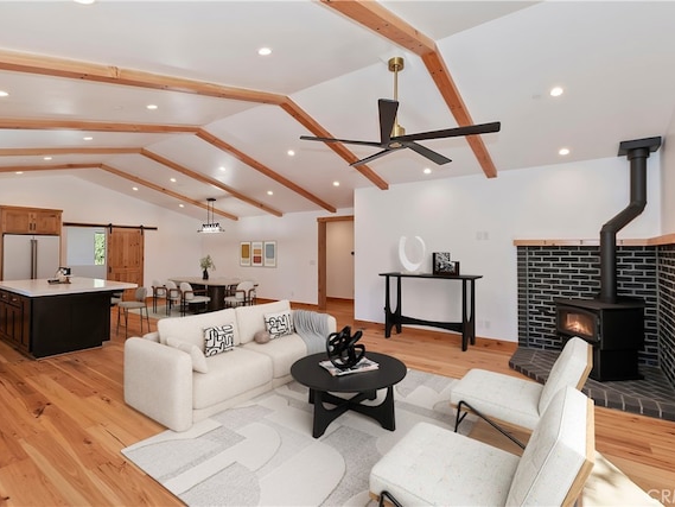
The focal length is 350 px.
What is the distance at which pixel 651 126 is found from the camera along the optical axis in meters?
3.75

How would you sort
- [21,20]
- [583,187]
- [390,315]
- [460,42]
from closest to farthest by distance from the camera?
[21,20]
[460,42]
[583,187]
[390,315]

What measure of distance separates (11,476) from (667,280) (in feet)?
19.8

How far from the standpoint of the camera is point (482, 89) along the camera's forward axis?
3563 mm

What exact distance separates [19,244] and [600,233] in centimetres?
1001

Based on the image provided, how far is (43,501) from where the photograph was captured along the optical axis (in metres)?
2.14

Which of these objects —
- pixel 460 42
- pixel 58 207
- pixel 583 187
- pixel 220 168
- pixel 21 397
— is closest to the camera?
pixel 460 42

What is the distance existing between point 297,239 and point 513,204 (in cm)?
577

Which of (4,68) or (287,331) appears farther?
(287,331)

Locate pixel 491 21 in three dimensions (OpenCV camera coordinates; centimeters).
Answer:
(125, -188, 279)

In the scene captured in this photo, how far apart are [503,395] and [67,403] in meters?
3.97

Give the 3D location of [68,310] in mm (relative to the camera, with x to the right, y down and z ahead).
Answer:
(-3769, 800, 5016)

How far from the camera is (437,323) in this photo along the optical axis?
5.45 meters

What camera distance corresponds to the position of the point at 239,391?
334 centimetres

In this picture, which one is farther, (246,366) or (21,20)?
(246,366)

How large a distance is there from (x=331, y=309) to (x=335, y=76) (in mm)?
6195

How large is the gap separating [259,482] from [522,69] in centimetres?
403

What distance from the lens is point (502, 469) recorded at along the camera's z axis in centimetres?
171

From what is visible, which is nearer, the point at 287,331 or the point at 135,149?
the point at 287,331

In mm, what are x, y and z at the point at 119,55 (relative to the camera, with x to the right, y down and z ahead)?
(-1774, -1613, 2900)

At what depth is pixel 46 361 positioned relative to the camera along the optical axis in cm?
469

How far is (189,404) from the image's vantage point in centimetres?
294

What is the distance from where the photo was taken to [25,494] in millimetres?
2204
